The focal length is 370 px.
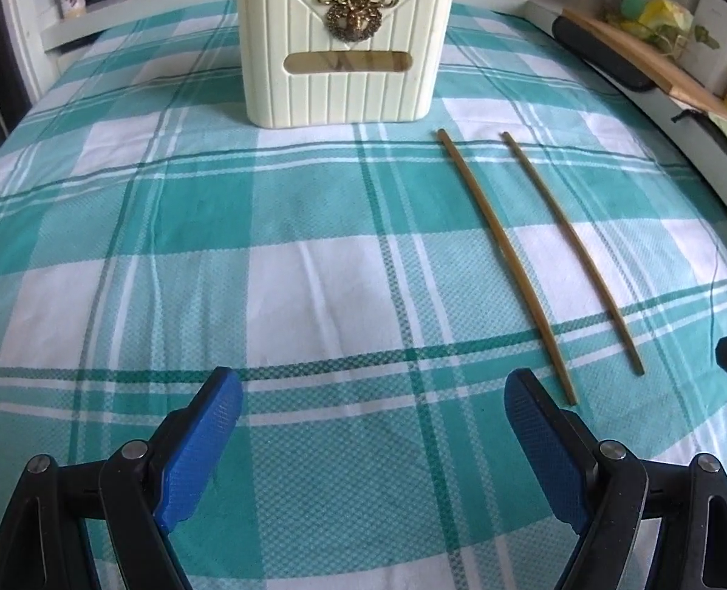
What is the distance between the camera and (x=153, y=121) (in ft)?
0.924

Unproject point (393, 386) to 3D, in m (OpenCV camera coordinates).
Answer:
(0.014, 0.043, 0.172)

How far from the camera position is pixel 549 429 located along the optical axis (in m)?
0.082

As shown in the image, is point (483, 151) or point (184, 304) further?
point (483, 151)

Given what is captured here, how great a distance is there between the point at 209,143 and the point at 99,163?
10.4 cm

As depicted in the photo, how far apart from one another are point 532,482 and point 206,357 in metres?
0.168

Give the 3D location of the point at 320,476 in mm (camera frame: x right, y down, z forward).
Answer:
(-19, 78, 147)

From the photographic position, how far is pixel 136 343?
6.76 inches

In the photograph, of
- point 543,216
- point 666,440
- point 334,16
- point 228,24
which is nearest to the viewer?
point 666,440

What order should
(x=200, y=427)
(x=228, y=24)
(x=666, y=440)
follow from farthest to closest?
(x=228, y=24)
(x=666, y=440)
(x=200, y=427)

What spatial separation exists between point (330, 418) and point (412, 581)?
0.274 ft

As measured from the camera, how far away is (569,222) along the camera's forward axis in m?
0.246

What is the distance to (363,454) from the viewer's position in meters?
0.154

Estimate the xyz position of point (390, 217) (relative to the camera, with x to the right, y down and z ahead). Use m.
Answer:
(0.017, -0.049, 0.233)

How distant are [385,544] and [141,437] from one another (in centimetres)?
12.0

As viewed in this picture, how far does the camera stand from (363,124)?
0.291 metres

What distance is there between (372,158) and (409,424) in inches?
7.47

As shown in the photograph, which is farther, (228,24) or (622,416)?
(228,24)

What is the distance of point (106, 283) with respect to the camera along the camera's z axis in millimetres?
189

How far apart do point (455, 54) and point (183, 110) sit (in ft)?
1.132

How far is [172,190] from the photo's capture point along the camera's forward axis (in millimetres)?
233

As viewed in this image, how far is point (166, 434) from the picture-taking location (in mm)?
78

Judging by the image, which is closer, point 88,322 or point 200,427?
point 200,427
